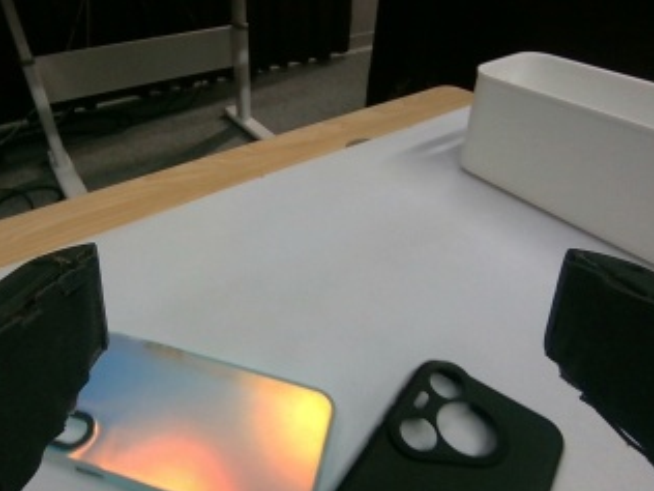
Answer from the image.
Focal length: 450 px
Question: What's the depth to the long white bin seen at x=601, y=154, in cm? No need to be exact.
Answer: about 35 cm

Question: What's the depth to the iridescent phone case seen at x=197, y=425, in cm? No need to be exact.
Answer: about 23 cm

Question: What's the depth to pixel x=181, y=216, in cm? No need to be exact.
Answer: about 36 cm

